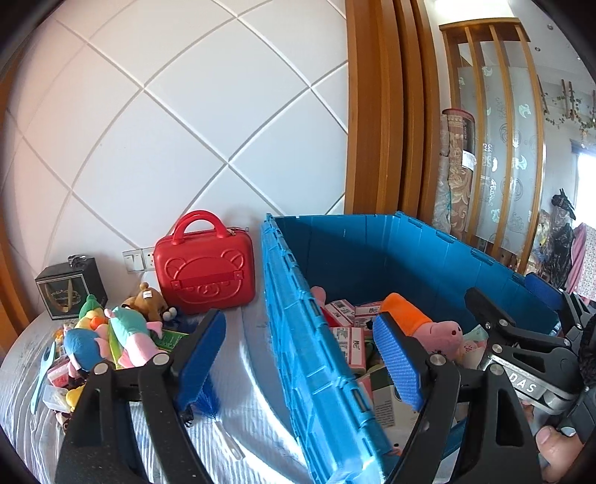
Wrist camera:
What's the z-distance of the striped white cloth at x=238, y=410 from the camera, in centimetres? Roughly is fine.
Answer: 36 cm
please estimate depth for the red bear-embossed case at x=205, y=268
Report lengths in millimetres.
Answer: 587 mm
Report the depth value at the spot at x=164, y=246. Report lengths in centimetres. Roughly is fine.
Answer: 55 cm
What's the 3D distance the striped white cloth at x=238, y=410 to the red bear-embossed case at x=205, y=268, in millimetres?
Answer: 373 mm
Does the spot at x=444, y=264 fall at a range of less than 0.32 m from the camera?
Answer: No
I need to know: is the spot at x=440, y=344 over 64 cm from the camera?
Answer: No
